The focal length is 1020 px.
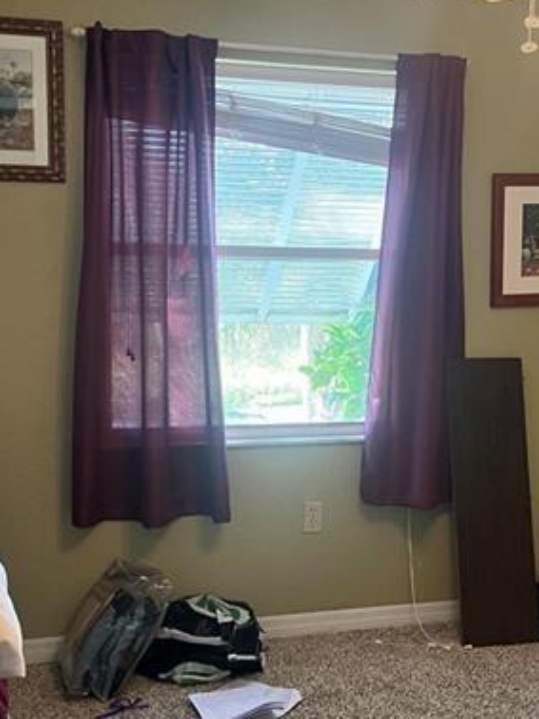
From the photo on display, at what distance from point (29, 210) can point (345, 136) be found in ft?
3.69

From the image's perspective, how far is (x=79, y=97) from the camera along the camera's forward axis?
11.1 feet

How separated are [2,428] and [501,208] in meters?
1.93

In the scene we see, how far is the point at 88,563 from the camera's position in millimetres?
3523

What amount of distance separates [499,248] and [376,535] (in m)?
1.16

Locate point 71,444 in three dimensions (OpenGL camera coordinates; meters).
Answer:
(-0.66, -0.29, -3.45)

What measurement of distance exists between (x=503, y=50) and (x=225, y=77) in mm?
1024

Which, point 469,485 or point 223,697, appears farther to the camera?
point 469,485

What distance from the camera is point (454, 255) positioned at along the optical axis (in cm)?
362

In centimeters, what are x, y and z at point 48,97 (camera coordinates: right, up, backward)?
(-71, 84, -335)

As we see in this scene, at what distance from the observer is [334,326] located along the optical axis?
376 centimetres

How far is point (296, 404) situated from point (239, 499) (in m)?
0.41

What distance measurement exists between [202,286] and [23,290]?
585mm

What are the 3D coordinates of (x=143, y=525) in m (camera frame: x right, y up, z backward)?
(-0.43, -0.57, -3.51)

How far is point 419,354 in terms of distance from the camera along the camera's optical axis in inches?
143

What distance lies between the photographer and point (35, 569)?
3.48m

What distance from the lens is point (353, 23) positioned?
357 cm

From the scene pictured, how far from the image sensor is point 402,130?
3555 mm

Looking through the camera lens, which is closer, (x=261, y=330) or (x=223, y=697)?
(x=223, y=697)

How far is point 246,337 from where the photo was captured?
3678 mm
